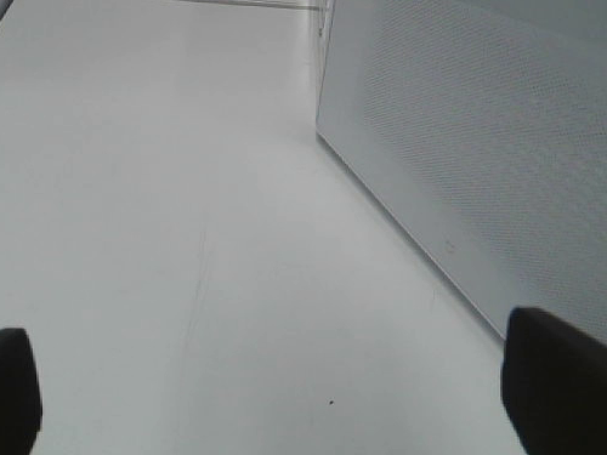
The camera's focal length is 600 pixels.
> What's the depth to the spot at column 341, row 265? Measure in meters. Round it.
About 0.43 m
> I'd like to know which is nearer the camera: the spot at column 561, row 141 or the spot at column 601, row 387.
The spot at column 601, row 387
> camera to the spot at column 281, row 117 distance pls
Measure in meters. Round it.
About 0.55 m
